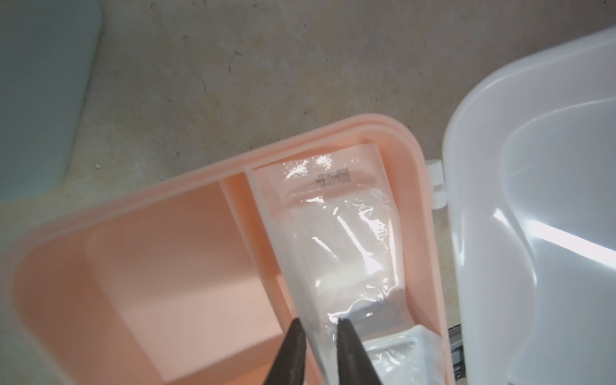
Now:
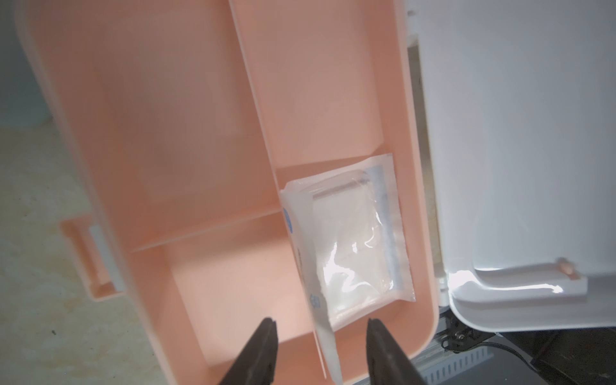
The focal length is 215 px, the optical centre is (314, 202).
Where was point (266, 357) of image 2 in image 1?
on the gripper
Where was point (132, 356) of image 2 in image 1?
out of view
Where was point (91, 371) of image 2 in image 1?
out of view
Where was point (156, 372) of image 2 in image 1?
out of view
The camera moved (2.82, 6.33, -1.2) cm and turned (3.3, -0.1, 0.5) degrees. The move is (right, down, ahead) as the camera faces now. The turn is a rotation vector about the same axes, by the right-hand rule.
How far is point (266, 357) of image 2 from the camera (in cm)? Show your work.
Same point in image 1: it moves with the camera, so can't triangulate
Estimated depth ≈ 7.6 cm
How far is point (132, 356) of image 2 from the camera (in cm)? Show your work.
Same point in image 1: out of view, so can't triangulate
Estimated depth ≈ 23.1 cm
